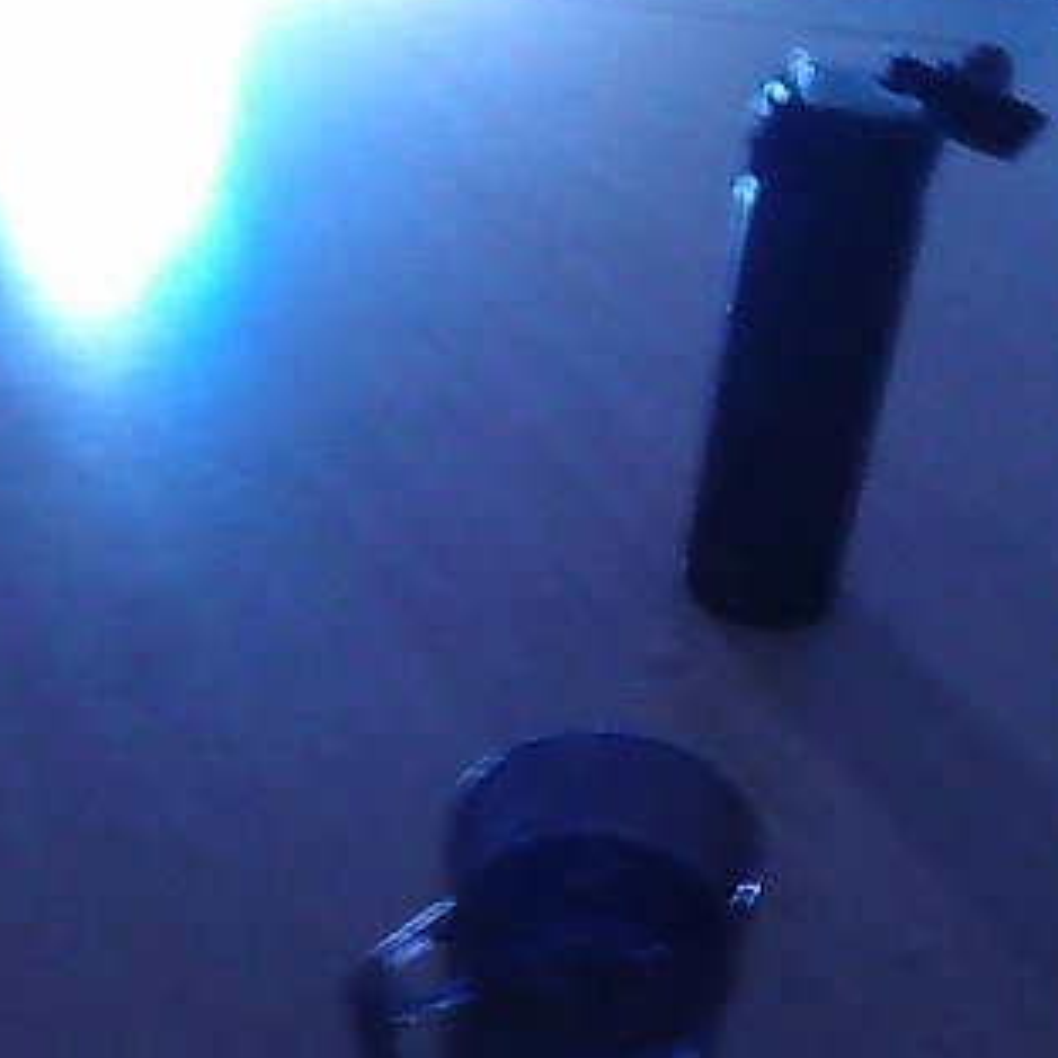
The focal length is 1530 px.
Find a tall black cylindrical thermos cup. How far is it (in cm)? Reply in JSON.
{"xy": [843, 150], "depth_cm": 51.2}
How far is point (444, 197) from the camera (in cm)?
91.6
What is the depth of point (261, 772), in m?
0.517
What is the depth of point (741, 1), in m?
1.314
